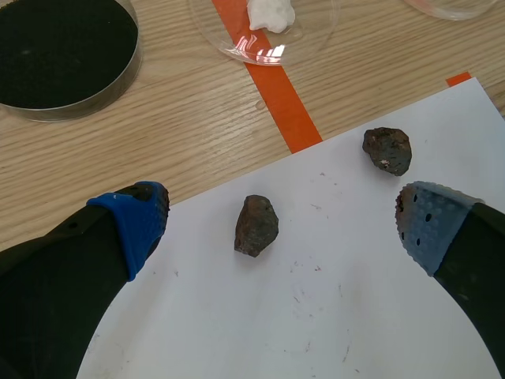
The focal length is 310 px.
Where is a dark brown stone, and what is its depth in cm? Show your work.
Pixel: (256, 226)
Edges: (248, 254), (267, 198)
Apparent size = √((267 - 248)² + (254 - 198)²) = 59 px
Real size ≈ 2.7 cm
Distance = focal length · real size / apparent size = 310 · 2.7 / 59 = 14.2 cm
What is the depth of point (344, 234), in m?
0.158
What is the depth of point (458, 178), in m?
0.175
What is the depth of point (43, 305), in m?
0.063
